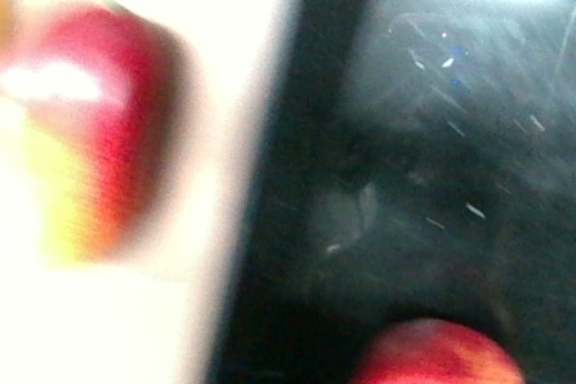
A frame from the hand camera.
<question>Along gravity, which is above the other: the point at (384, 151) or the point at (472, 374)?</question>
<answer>the point at (472, 374)</answer>
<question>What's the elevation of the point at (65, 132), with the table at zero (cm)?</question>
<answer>5.2 cm</answer>
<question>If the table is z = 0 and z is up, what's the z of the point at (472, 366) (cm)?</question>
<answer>4.6 cm</answer>
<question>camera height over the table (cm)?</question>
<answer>25.2 cm</answer>
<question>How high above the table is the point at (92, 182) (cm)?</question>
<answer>4.9 cm</answer>
